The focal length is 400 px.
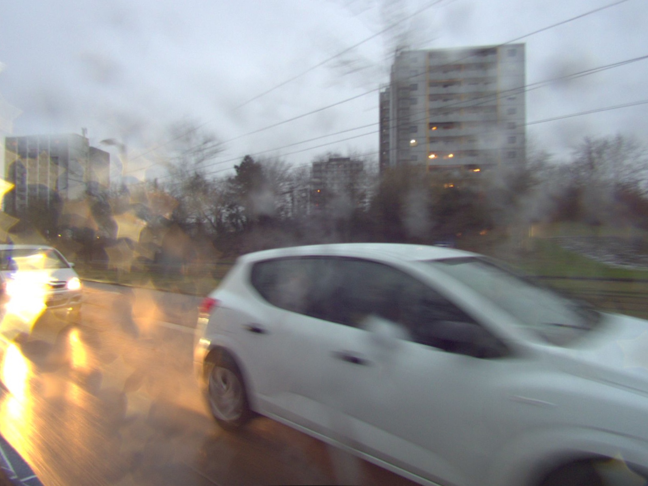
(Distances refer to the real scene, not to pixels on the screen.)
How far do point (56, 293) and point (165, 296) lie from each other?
3.70 m

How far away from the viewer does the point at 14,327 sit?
894 cm

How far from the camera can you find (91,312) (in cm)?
997

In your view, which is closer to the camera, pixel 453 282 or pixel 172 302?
pixel 453 282

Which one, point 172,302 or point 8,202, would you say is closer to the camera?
point 172,302

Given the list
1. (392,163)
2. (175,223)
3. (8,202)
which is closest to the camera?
(392,163)

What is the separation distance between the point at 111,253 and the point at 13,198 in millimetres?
39995

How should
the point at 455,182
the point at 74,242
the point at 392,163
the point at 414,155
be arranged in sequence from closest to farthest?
1. the point at 414,155
2. the point at 392,163
3. the point at 455,182
4. the point at 74,242

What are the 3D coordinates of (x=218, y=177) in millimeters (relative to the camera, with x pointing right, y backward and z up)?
(-3808, -14424, 2274)

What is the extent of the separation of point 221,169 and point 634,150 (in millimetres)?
70139

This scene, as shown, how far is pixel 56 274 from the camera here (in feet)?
31.8

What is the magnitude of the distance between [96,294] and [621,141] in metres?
73.1

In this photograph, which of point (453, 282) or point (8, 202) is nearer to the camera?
point (453, 282)

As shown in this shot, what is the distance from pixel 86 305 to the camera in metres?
10.1

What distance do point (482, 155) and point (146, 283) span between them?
7726 centimetres

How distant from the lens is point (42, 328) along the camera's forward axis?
9.31m

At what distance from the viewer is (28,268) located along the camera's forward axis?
9.25 meters

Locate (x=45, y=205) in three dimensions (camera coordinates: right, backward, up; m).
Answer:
(-19.69, -28.21, 2.59)

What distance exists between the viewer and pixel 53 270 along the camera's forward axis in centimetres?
995

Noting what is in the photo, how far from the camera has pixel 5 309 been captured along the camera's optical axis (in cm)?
891

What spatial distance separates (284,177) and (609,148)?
50308 millimetres

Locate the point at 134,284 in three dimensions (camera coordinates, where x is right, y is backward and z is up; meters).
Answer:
(-7.42, -15.65, -1.57)

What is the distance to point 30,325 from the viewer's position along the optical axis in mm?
9075
